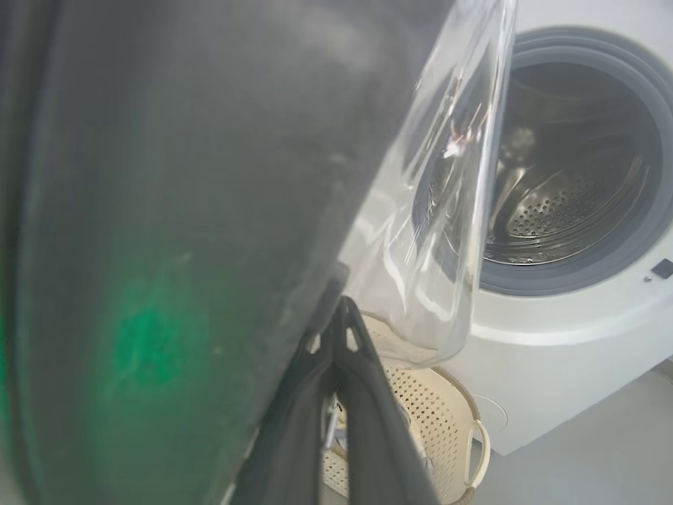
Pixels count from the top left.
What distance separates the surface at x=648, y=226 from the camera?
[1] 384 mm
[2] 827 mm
[1]
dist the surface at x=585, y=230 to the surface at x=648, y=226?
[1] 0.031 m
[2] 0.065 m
[2]
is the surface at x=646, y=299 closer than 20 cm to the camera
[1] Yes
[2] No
[2]
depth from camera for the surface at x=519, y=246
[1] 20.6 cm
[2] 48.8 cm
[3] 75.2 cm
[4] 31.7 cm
[2]
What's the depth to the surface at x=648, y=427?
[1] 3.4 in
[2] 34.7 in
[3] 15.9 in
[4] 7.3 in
[2]
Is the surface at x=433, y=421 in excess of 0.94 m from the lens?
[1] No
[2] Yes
[1]
